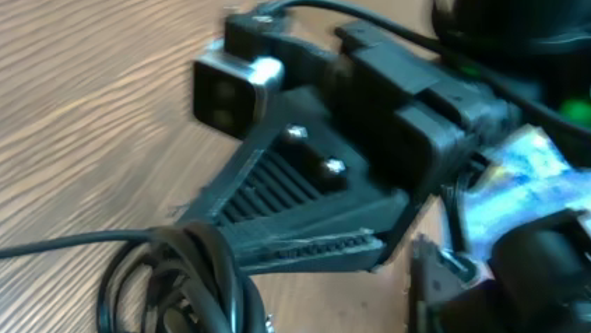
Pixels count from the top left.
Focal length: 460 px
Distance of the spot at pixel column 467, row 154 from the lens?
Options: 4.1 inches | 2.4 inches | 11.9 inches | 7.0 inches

7.0 inches

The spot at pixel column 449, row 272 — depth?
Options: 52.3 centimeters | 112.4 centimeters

52.3 centimeters

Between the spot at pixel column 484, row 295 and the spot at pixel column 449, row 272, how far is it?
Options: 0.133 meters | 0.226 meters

0.133 meters

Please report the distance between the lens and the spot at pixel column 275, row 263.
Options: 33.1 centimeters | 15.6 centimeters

15.6 centimeters

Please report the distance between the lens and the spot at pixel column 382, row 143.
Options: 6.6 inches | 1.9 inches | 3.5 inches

6.6 inches

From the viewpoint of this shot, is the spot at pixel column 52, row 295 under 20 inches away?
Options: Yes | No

Yes

